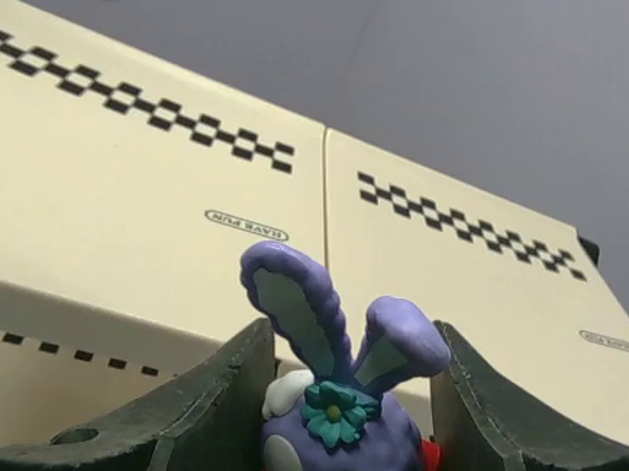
Question: Estimate the camera's range to the point at (276, 163). (Unit: metres)
Answer: About 0.354 meters from the camera.

Question: The point at (603, 97) to the point at (216, 55), how far in metres?
Answer: 0.420 meters or so.

Question: The point at (603, 97) — depth in metres?
Answer: Depth: 0.534 meters.

Question: am i right that the point at (438, 65) is further from camera than the point at (497, 255)
Answer: yes

